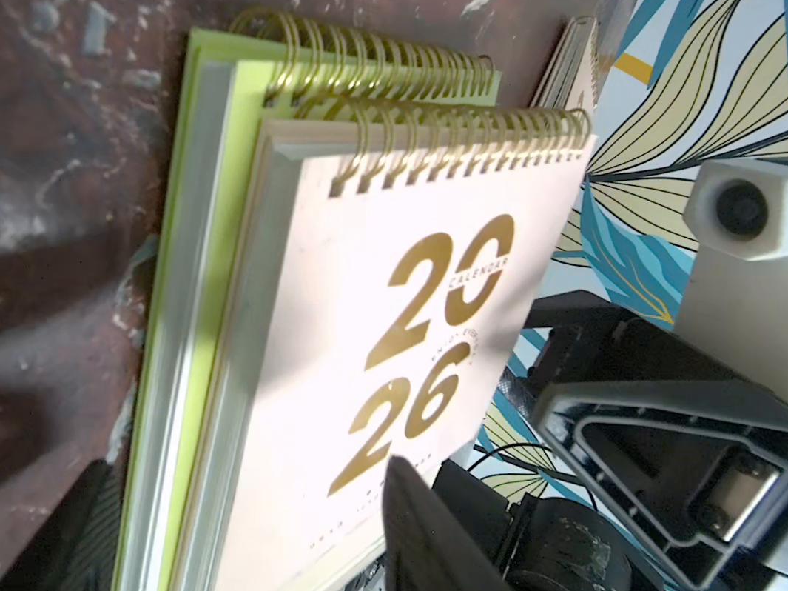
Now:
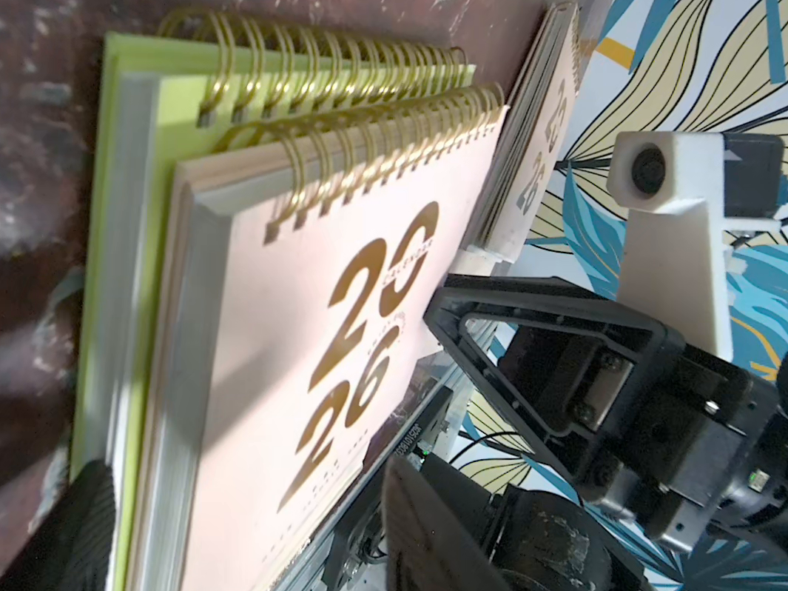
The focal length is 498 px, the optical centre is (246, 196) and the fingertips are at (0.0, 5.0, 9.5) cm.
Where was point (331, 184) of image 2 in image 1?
[392, 158]
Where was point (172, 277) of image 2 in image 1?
[248, 221]
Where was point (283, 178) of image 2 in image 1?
[349, 146]
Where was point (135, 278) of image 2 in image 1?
[205, 237]
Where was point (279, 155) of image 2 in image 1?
[349, 130]
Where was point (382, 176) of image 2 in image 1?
[448, 168]
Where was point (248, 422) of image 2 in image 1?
[298, 382]
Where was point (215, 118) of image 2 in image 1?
[278, 102]
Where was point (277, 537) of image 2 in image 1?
[326, 527]
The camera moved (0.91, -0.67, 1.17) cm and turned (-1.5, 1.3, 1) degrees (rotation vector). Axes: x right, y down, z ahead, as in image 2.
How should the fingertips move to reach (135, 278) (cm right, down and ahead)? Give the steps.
In image 1: (205, 237)
Lens distortion: small
With the camera's turn undone = (205, 237) rotated by (1.5, -1.3, -1) degrees = (194, 225)
Disparity in x = 194 - 135 = 59 px
Pixels from centre = 194 - 246 = -52 px
Depth = (focal length * move right - pixels from centre * move ahead) / disparity = (498 * 0.91 - (-52) * 1.17) / 59 = (453.18 - (-60.84)) / 59 = 514.02 / 59 = 8.7 cm
Right of the camera = (x - centre x) * depth / focal length = (135 - 246) * 8.7 / 498 = -1.9 cm
Down from the camera = (y - centre y) * depth / focal length = (278 - 196) * 8.7 / 498 = 1.4 cm
Offset = (right, down, depth) - fingertips = (-1.9, 1.4, 8.7) - (0.0, 5.0, 9.5) = (-1.9, -3.6, -0.8) cm
Would closing now pinch that exact spot? no
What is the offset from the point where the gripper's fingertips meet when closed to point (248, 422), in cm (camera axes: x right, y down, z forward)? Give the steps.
In image 1: (298, 382)
Lens distortion: small
With the camera's turn undone = (298, 382) rotated by (1.5, -1.3, -1) degrees = (289, 366)
Disparity in y = 366 - 422 = -56 px
Pixels from centre = 366 - 196 = 170 px
Depth = (focal length * move down - pixels from centre * move ahead) / disparity = (498 * (-0.67) - 170 * 1.17) / (-56) = (-333.66 - 198.9) / (-56) = -532.56 / (-56) = 9.5 cm
Right of the camera ≈ 0.0 cm
Down from the camera ≈ 4.0 cm
Offset = (right, down, depth) - fingertips = (0.0, 4.0, 9.5) - (0.0, 5.0, 9.5) = (0.0, -1.0, 0.0) cm
Would closing now pinch that exact spot? yes
